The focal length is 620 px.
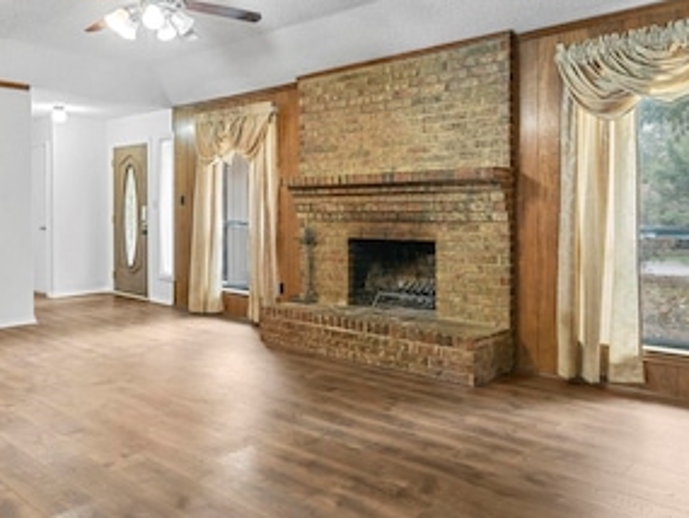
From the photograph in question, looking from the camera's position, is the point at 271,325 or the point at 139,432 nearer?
the point at 139,432

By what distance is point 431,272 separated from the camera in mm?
5640

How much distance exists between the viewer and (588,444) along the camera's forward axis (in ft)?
11.1

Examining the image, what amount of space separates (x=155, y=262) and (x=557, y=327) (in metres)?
5.17

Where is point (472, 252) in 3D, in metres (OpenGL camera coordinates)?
(0.98, 0.07, -4.95)

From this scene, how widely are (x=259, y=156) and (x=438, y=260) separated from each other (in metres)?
2.41

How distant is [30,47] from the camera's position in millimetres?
5582

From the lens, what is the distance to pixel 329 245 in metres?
5.89

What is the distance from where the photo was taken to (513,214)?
4774 millimetres

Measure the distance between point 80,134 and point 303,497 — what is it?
7.37 meters

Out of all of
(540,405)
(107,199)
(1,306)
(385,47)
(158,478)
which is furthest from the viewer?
(107,199)

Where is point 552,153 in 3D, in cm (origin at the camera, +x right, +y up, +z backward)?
(148, 78, -454)

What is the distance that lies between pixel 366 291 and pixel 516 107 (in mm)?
2177

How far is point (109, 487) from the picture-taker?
272 centimetres

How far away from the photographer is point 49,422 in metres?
3.51

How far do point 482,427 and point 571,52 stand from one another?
258 centimetres

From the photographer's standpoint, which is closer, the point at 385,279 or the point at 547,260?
the point at 547,260

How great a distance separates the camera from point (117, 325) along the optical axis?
6.35 meters

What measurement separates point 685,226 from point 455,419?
1.96 m

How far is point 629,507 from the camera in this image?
106 inches

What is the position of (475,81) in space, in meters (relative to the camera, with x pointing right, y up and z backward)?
(0.99, 1.39, -4.80)

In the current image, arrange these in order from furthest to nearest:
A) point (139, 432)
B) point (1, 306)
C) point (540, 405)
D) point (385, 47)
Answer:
1. point (1, 306)
2. point (385, 47)
3. point (540, 405)
4. point (139, 432)

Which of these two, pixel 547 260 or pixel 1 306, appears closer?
pixel 547 260
